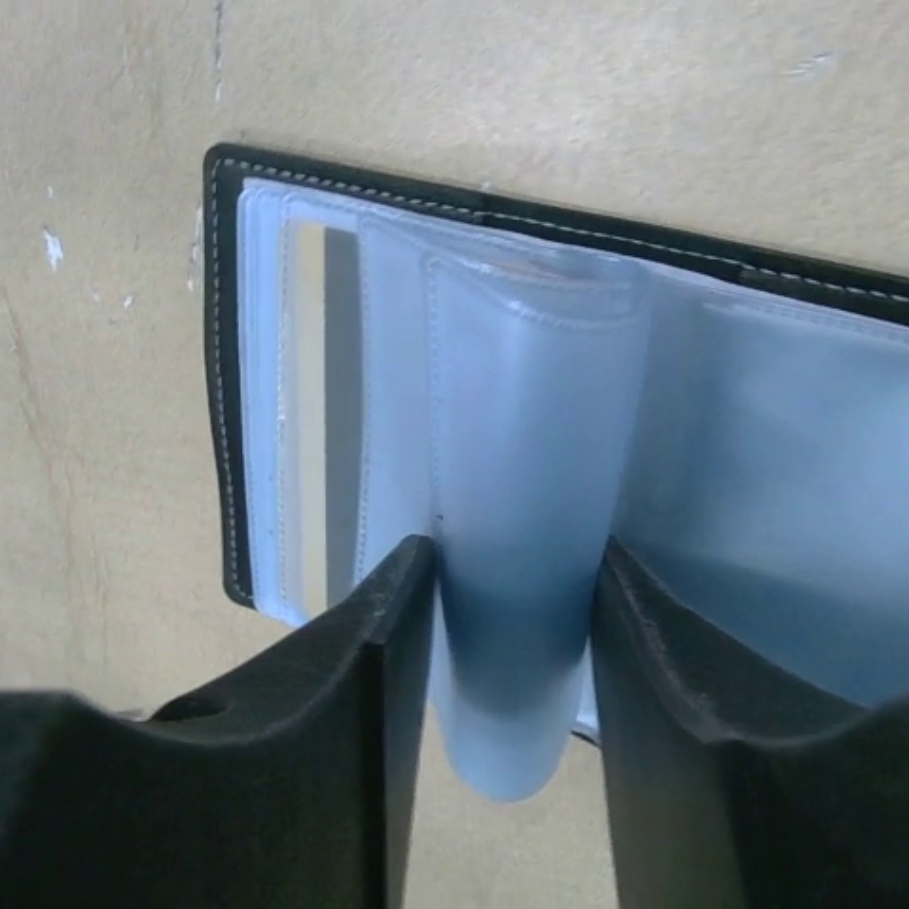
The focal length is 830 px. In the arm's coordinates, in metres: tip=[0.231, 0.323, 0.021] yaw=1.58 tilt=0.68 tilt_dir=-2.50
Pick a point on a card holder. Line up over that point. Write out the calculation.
Card holder: pixel (540, 377)
Where the gripper would land: (510, 552)
Error right in the picture ≈ 0.009 m
Error up in the picture ≈ 0.035 m
Picture right, in the arm's axes = (cos(yaw), sin(yaw)) = (cos(1.58), sin(1.58)) = (-0.009, 1.000)
Picture up, in the arm's axes = (-sin(yaw), cos(yaw)) = (-1.000, -0.009)
Move = error right · picture right + error up · picture up = 0.009 · (-0.009, 1.000) + 0.035 · (-1.000, -0.009) = (-0.035, 0.009) m
Goal = tip + move = (0.231, 0.323) + (-0.035, 0.009) = (0.196, 0.332) m
Distance to move = √((-0.035)² + 0.009²) = 0.036 m
Lined up already (within 0.02 m)? 0.036 ≥ 0.02, so no
